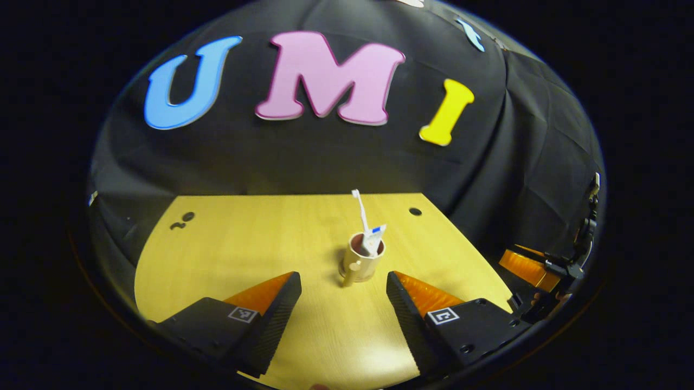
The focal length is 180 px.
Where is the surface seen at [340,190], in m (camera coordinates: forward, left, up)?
(0.613, 0.018, 0.033)

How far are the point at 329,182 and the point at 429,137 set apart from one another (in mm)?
380

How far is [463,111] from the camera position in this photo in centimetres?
42.5

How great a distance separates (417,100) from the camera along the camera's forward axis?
39.2 cm

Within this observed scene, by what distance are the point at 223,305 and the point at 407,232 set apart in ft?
1.740

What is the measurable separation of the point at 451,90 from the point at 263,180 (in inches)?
27.22

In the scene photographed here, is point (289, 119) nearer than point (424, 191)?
Yes

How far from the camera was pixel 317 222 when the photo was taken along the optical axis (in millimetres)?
505

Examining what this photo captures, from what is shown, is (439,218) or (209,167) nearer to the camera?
(209,167)

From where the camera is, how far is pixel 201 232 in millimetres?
377

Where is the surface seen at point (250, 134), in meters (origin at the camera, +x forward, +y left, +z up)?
(0.379, 0.252, 0.194)

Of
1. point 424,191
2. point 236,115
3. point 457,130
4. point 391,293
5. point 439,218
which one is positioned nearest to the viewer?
point 391,293

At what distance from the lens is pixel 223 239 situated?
0.382 m

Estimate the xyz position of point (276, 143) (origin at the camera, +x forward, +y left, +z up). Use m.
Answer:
(0.423, 0.187, 0.171)

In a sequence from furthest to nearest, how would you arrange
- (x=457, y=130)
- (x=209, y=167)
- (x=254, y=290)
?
(x=457, y=130) > (x=209, y=167) > (x=254, y=290)

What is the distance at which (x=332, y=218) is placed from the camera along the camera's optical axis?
0.533 m

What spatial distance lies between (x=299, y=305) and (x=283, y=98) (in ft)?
1.716

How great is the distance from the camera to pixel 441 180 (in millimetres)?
660

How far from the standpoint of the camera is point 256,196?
22.32 inches

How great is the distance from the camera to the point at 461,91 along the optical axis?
36.5 centimetres

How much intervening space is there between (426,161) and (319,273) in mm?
544

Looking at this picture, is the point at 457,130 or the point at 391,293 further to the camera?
the point at 457,130

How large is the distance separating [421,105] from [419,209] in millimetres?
431
